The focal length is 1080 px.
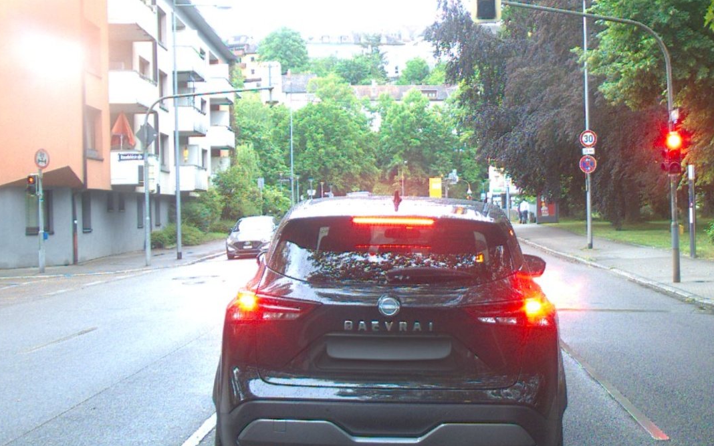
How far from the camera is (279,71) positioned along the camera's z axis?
35690mm

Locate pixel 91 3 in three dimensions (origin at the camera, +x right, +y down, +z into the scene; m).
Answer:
(-8.94, -7.11, 37.33)

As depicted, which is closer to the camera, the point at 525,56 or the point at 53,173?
the point at 53,173

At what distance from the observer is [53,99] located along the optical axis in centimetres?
3413

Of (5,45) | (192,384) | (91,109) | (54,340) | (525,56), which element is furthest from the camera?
(525,56)

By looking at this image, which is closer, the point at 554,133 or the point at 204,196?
the point at 554,133

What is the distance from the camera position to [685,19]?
31752 millimetres

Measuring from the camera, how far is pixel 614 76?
35196mm

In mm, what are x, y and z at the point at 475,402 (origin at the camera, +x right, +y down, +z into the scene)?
(557, 801, 5038)

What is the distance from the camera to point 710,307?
1777 centimetres

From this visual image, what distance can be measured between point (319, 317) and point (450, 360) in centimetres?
64

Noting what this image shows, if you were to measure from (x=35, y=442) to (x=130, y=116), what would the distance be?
37.6 m

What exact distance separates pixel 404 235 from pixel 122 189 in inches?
1464

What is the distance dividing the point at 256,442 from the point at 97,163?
33.6 meters

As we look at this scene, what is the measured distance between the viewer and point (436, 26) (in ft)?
208

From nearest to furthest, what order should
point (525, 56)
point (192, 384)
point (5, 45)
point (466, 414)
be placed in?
point (466, 414)
point (192, 384)
point (5, 45)
point (525, 56)

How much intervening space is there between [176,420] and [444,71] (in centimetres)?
5861

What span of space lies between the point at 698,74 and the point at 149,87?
20.7m

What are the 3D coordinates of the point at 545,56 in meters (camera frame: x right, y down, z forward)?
(10.07, -8.49, 57.19)

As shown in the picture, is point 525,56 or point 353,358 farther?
point 525,56

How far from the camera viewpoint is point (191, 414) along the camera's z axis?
8.44 m

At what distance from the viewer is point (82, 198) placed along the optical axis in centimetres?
3705

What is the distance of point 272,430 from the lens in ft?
16.8
